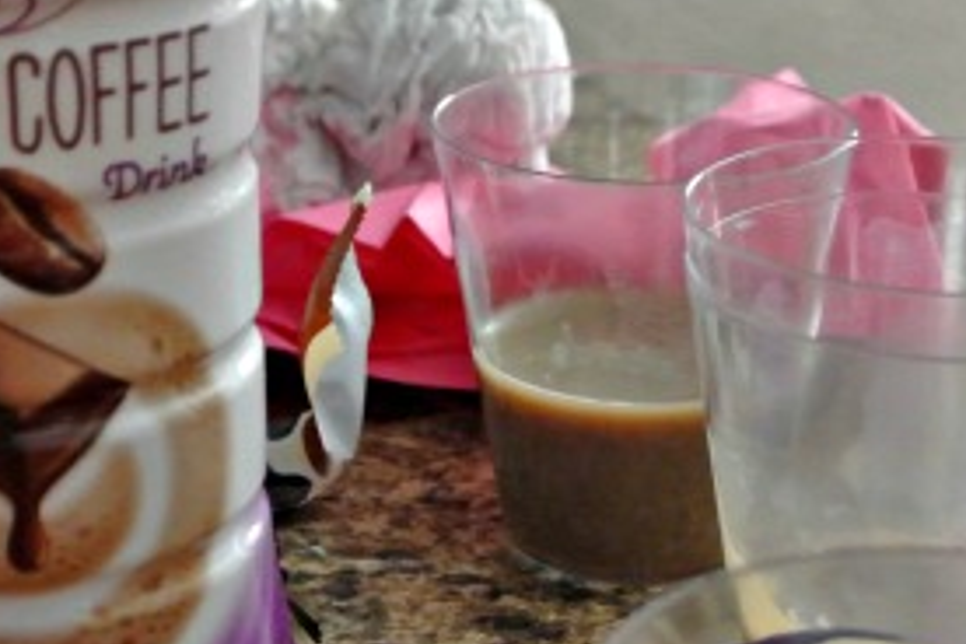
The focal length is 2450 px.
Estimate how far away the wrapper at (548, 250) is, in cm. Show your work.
Edge pixels: (265, 343), (810, 89)
Real size ≈ 9.2 cm
Size in pixels = √((810 − 265)² + (343 − 89)²) = 601 px
Distance = focal length × real size / size in pixels = 2450 × 9.2 / 601 = 37.5 cm
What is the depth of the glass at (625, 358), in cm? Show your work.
Edge pixels: (641, 65), (641, 586)
Real size ≈ 6.4 cm
Size in pixels = 586 − 65 = 521 px
Distance = focal length × real size / size in pixels = 2450 × 6.4 / 521 = 30.1 cm
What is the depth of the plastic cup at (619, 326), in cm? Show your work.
Edge pixels: (641, 65), (641, 586)
Real size ≈ 6.4 cm
Size in pixels = 586 − 65 = 521 px
Distance = focal length × real size / size in pixels = 2450 × 6.4 / 521 = 30.1 cm
